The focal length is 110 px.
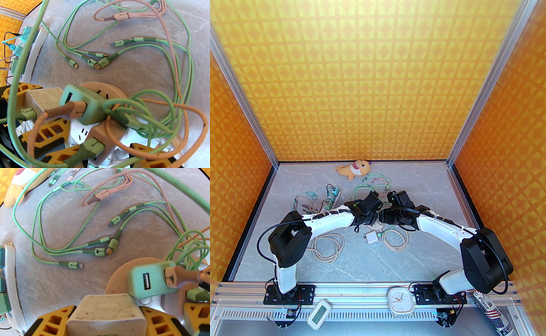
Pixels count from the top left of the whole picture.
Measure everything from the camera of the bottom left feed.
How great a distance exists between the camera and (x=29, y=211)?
18.9cm

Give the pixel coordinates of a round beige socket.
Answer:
(114, 276)

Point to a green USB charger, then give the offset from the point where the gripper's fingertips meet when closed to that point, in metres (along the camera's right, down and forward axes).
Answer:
(146, 279), offset (0.036, -0.029, -0.018)

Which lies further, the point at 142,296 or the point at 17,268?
the point at 17,268

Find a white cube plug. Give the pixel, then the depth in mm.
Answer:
(105, 312), 68 mm

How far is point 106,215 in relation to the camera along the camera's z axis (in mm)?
164

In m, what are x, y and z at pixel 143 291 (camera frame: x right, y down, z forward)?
(0.029, 0.025, 0.073)

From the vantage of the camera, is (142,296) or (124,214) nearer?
(142,296)

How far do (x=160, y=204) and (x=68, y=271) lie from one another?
0.622ft

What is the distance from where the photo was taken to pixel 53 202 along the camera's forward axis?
0.596 ft

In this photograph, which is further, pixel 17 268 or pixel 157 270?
pixel 17 268

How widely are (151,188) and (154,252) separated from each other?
12.7 cm

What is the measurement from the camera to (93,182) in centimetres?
17.8

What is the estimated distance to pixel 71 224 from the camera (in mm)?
169

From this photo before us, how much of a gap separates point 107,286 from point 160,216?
0.137m

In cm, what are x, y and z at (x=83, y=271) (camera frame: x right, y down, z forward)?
(-3.0, 2.2, 15.7)

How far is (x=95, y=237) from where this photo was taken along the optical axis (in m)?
0.162

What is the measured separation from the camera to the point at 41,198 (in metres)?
0.190

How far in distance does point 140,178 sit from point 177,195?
0.275ft

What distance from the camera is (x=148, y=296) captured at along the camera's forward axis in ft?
0.238

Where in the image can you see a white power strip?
[11, 274]
